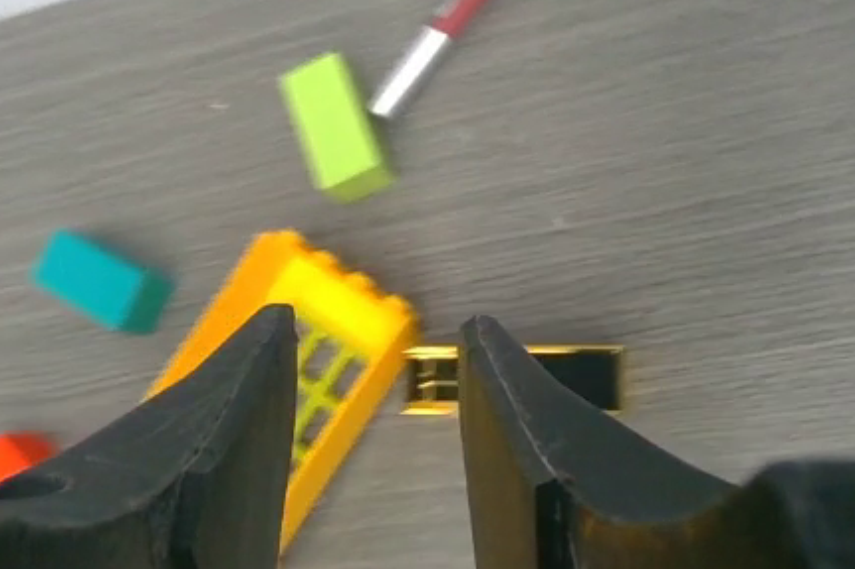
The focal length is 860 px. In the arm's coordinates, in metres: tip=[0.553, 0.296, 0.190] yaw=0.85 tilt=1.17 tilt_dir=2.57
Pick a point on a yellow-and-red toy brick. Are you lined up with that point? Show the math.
Yellow-and-red toy brick: at (356, 324)
Going straight down, the gripper lands at: (537, 399)
Offset right in the picture: about -0.061 m
Offset up in the picture: about 0.029 m
Picture right, in the arm's axes = (cos(yaw), sin(yaw)) = (cos(0.85), sin(0.85)) = (0.660, 0.751)
Picture up, in the arm's axes = (-sin(yaw), cos(yaw)) = (-0.751, 0.660)
Move = offset right * picture right + offset up * picture up = -0.061 * (0.660, 0.751) + 0.029 * (-0.751, 0.660) = (-0.062, -0.027) m
New position = tip + move = (0.553, 0.296) + (-0.062, -0.027) = (0.491, 0.269) m
Distance to move = sqrt((-0.062)^2 + (-0.027)^2) = 0.068 m
Lined up (within 0.02 m)? 0.068 >= 0.02, so no
